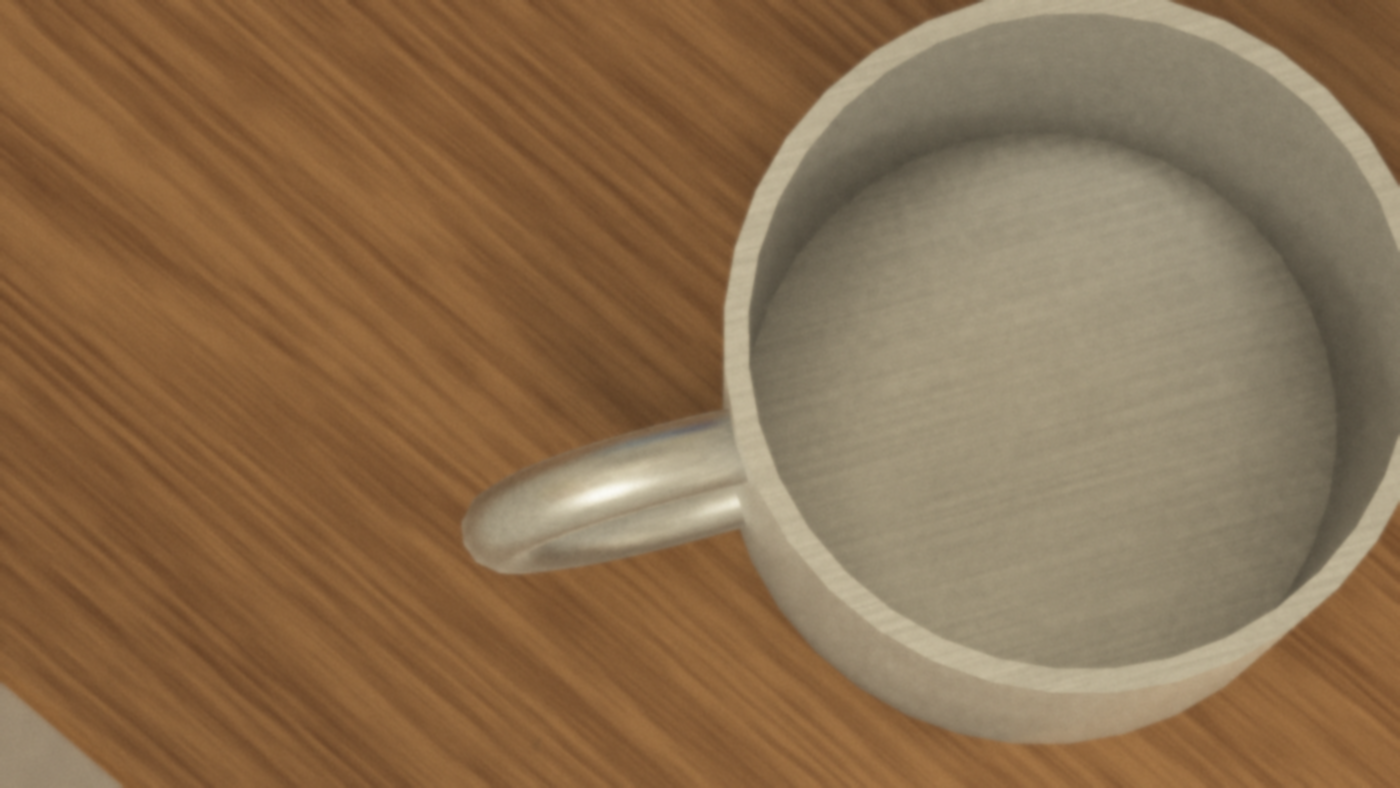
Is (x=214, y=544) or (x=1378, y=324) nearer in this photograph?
(x=1378, y=324)

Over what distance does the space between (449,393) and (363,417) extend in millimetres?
12

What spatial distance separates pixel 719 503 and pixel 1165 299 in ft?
0.238

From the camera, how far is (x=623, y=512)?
636mm

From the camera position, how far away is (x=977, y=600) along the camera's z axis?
69.8 cm

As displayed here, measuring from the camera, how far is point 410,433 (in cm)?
70.5

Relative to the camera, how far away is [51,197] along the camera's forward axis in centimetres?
71.0

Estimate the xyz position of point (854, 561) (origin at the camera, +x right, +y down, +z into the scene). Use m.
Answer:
(0.021, 0.023, 0.698)

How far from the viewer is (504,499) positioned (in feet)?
2.101

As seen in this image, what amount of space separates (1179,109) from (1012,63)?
1.10 inches

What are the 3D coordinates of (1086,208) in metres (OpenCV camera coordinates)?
(0.054, -0.026, 0.706)

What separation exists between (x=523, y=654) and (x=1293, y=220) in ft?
0.400

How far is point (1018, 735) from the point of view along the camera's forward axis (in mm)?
685

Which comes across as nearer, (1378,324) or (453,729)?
(1378,324)

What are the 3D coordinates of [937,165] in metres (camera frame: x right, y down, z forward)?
(0.033, -0.032, 0.707)

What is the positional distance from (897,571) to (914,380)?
0.027m

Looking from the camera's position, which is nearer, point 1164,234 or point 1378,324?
point 1378,324

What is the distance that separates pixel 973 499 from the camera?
70.0cm

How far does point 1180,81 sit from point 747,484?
3.12 inches

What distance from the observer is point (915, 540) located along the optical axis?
0.699 metres

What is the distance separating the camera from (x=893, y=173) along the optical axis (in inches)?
27.81
